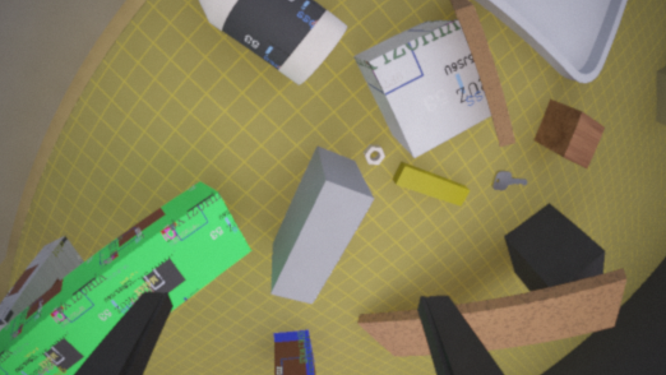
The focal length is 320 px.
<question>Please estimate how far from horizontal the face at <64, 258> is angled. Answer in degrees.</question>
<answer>Approx. 90 deg</answer>
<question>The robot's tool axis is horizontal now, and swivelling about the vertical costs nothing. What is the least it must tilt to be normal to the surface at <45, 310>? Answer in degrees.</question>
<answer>Approx. 1 deg</answer>
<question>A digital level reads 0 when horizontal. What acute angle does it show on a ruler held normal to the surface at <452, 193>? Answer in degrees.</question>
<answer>Approx. 89 deg</answer>
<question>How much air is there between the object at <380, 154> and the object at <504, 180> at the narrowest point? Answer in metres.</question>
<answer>Approx. 0.110 m</answer>
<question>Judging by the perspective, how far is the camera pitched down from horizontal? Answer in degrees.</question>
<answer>Approx. 62 deg</answer>
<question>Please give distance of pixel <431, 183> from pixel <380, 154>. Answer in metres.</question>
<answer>Approx. 0.049 m</answer>
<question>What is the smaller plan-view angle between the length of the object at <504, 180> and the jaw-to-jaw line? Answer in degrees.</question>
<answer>Approx. 7 deg</answer>
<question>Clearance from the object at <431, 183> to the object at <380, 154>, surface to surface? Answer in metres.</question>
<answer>Approx. 0.017 m</answer>
